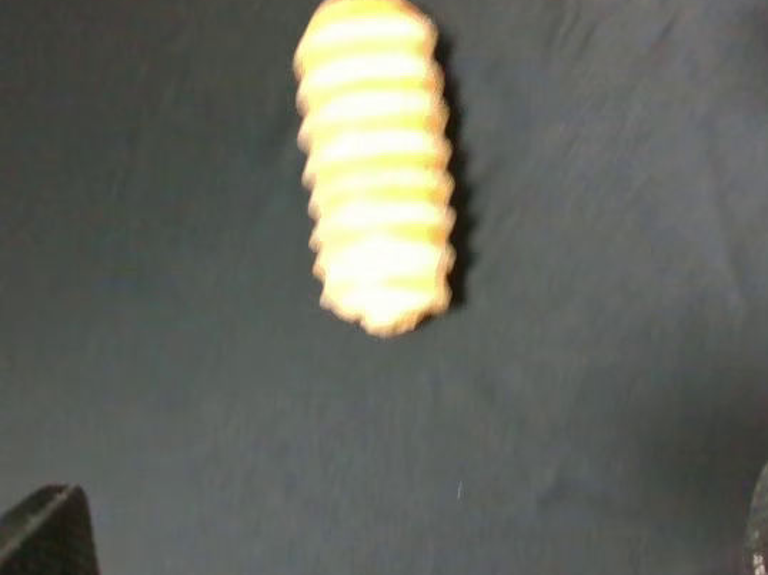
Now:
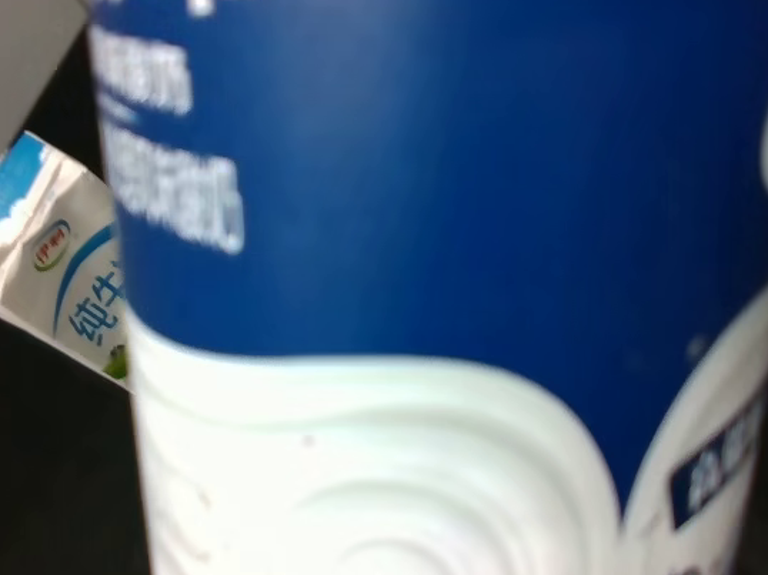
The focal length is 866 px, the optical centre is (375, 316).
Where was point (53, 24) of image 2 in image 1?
out of view
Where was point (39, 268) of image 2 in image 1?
out of view
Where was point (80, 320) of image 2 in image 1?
out of view
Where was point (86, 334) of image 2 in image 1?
out of view
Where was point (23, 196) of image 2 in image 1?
out of view
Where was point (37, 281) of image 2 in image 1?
out of view
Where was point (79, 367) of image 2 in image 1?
out of view
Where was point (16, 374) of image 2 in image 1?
out of view
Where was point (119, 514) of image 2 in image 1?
out of view
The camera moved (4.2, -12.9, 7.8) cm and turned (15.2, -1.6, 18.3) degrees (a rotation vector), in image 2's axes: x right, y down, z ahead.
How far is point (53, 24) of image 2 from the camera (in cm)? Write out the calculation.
In image 1: out of view, so can't triangulate
Depth: about 53.9 cm
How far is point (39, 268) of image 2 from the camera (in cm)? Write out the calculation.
In image 1: out of view, so can't triangulate
Depth: about 34.6 cm
